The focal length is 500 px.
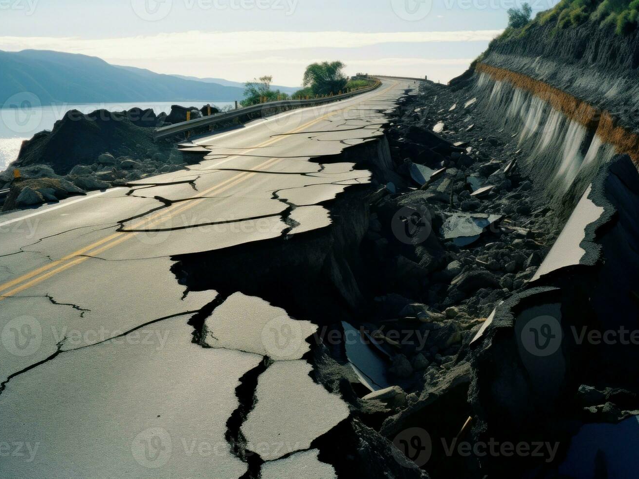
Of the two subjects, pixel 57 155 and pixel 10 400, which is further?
pixel 57 155

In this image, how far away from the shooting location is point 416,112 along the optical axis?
26.3 metres

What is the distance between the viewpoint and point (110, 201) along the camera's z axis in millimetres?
7980

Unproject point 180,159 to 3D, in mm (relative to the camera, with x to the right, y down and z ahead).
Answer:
(-3429, -1978, 12276)

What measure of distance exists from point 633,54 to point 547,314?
6.77m

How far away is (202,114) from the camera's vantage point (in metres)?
19.8

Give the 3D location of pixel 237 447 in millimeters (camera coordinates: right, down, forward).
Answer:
(-391, 995, 2389)

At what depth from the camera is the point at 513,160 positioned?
11.8m

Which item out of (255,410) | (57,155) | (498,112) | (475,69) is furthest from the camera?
(475,69)

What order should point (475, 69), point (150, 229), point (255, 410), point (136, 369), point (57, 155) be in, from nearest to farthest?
point (255, 410) → point (136, 369) → point (150, 229) → point (57, 155) → point (475, 69)

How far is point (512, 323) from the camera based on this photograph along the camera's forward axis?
3.41 meters

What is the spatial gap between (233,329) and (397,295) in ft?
10.5

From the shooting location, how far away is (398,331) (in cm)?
566

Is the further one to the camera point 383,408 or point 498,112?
point 498,112

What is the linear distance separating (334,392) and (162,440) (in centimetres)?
95

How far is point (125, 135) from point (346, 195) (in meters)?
8.08

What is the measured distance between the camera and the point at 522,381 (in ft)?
11.3

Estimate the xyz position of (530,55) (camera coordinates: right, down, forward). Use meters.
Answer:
(7.83, -6.84, 18.66)

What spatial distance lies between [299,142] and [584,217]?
905 centimetres

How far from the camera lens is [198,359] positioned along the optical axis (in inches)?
127

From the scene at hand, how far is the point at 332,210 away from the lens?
6670 millimetres

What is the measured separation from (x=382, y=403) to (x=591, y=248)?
224cm

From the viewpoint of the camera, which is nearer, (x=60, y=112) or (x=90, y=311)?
(x=90, y=311)
